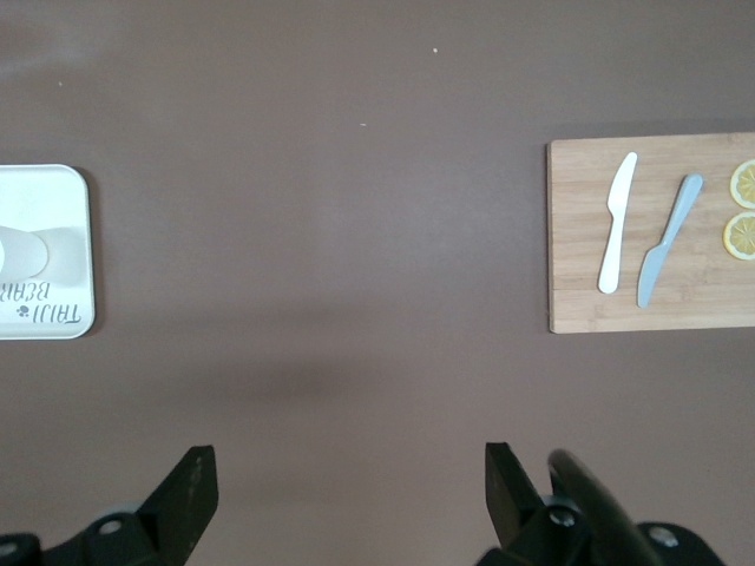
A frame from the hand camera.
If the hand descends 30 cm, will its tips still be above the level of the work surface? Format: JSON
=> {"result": true}
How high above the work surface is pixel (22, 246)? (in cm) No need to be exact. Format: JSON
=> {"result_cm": 5}
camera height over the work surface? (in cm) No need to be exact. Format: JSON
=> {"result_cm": 58}
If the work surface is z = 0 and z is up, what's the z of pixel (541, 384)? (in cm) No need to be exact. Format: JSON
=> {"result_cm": 0}
